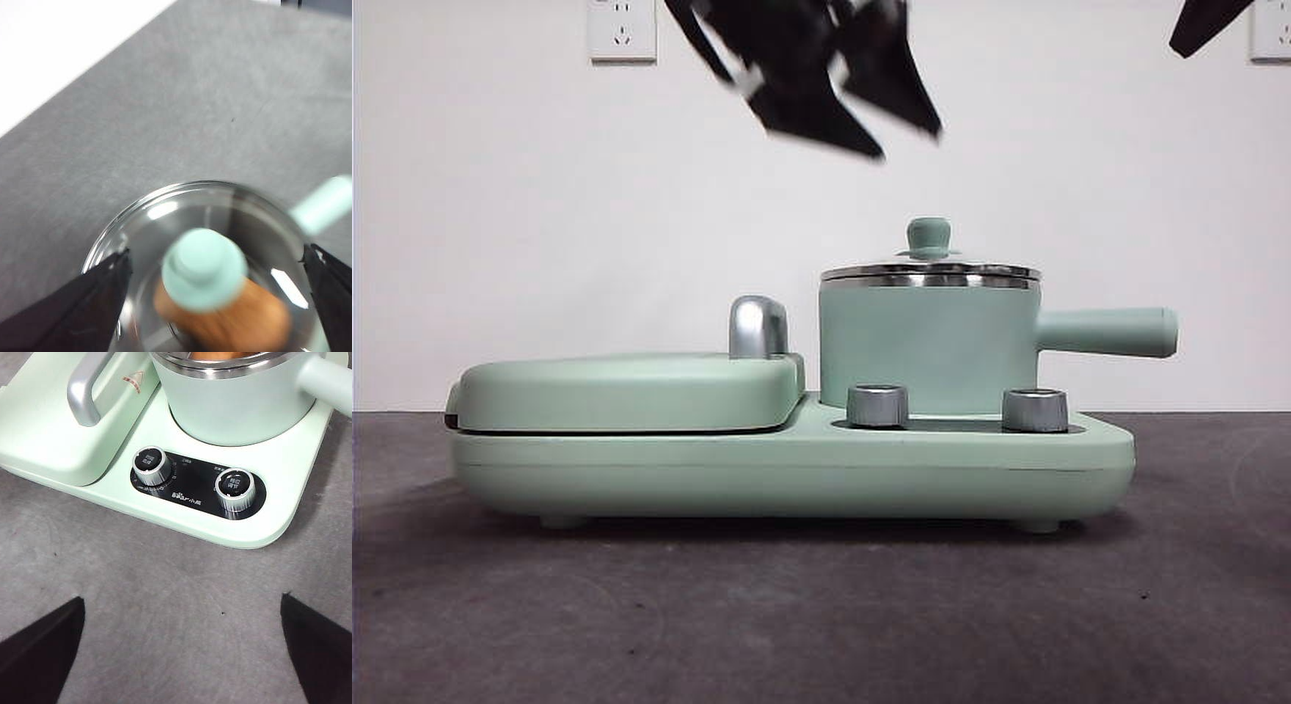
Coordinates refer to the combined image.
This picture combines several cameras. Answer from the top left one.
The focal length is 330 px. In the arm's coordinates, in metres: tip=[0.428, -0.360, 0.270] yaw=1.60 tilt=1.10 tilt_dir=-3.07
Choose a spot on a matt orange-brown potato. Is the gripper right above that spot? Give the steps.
Matt orange-brown potato: pixel (232, 318)
Going straight down, the gripper lands at: (236, 344)
Error right in the picture ≈ -0.001 m
Error up in the picture ≈ 0.014 m
Picture right, in the arm's axes = (cos(yaw), sin(yaw)) = (cos(1.60), sin(1.60)) = (-0.029, 1.000)
Picture up, in the arm's axes = (-sin(yaw), cos(yaw)) = (-1.000, -0.029)
Move = error right · picture right + error up · picture up = -0.001 · (-0.029, 1.000) + 0.014 · (-1.000, -0.029) = (-0.014, -0.001) m
New position = tip + move = (0.428, -0.360) + (-0.014, -0.001) = (0.414, -0.361) m
Distance to move = √((-0.014)² + (-0.001)²) = 0.014 m
Lined up (within 0.02 m)? 0.014 < 0.02, so yes
